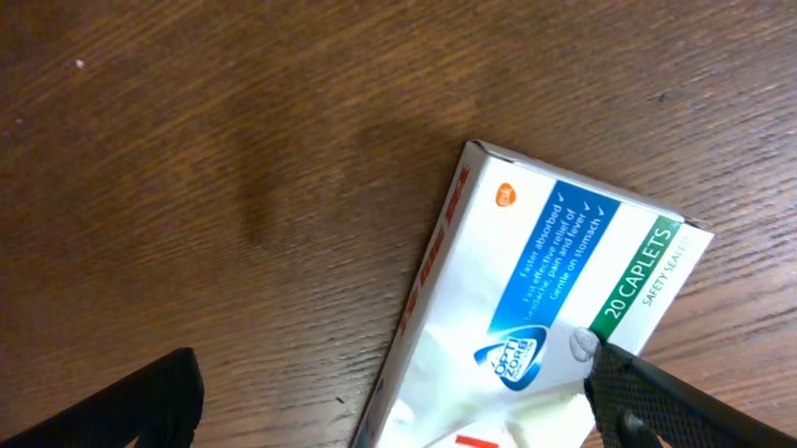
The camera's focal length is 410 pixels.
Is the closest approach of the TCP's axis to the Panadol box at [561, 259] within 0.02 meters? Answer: nope
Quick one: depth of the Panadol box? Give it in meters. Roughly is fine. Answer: 0.09 meters
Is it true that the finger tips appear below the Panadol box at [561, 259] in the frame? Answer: yep
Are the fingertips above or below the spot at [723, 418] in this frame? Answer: above
